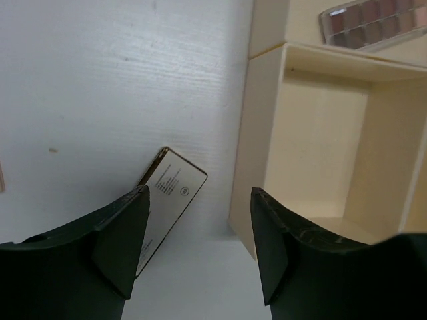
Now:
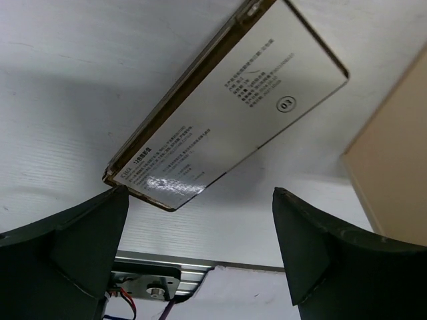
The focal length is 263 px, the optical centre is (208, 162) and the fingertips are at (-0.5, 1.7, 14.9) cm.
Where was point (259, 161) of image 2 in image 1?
[180, 226]
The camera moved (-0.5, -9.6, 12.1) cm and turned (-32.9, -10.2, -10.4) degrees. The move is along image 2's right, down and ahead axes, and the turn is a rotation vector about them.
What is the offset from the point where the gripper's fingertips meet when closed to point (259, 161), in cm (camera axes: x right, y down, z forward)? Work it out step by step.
In image 1: (180, 226)
Lens distortion: small
With the camera's turn undone = (180, 226) rotated by (32.9, 10.2, 10.4) degrees = (231, 69)
Shift in y = 69 - 161 = -92 px
Pixels from centre = 69 - 162 = -93 px
Depth = (focal length × move down - pixels from centre × move ahead) / shift = (263 × (-9.6) - (-93) × 12.1) / (-92) = (-2524.8 - (-1125.3)) / (-92) = -1399.5 / (-92) = 15.2 cm
Right of the camera = (x - centre x) × depth / focal length = (259 - 208) × 15.2 / 263 = 2.9 cm
Down from the camera = (y - centre y) × depth / focal length = (161 - 162) × 15.2 / 263 = -0.1 cm
Offset = (right, down, depth) - fingertips = (2.9, -0.1, 15.2) - (-0.5, 1.7, 14.9) = (3.4, -1.8, 0.3) cm
Between the fingers? maybe
